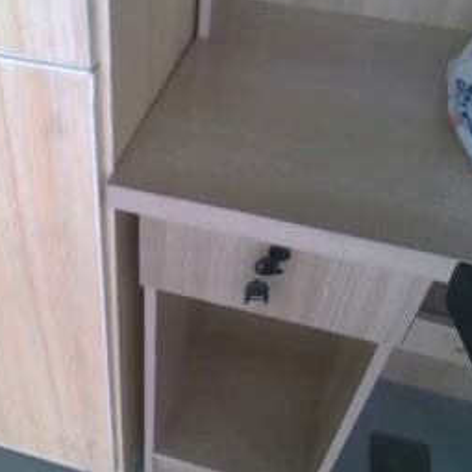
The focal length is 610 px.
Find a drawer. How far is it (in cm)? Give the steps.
Position in the image: (347, 297)
Opposite edges: (141, 250), (415, 313)
Size in pixels = √((415 − 141)² + (313 − 250)²) = 281 px
Real size ≈ 26.7 cm
Distance = focal length × real size ÷ size in pixels = 610 × 26.7 ÷ 281 = 58.0 cm
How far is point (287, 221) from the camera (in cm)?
52.2
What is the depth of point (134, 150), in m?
0.58
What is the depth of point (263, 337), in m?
1.10
